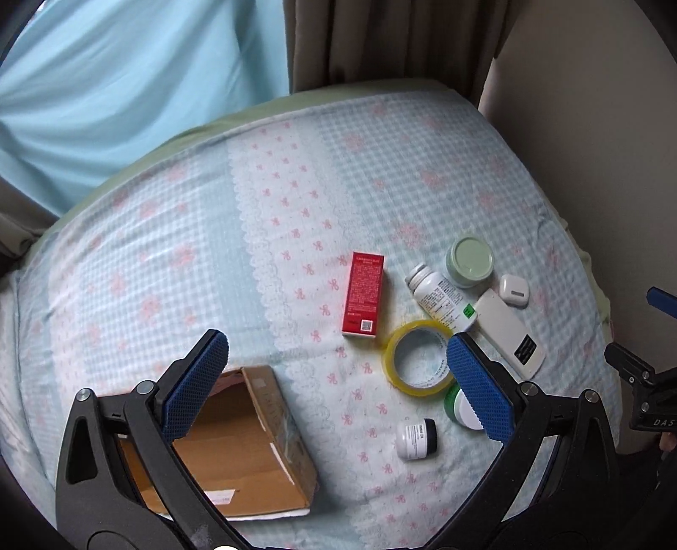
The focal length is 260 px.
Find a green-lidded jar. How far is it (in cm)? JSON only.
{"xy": [468, 260], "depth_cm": 33.8}
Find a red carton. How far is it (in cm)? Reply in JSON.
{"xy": [364, 295], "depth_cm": 32.5}
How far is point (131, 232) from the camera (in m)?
0.41
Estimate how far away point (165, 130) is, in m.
0.59
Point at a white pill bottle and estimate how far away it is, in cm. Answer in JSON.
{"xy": [441, 299], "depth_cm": 32.3}
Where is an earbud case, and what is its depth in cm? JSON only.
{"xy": [513, 290], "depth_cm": 34.4}
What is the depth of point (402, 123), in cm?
48.5
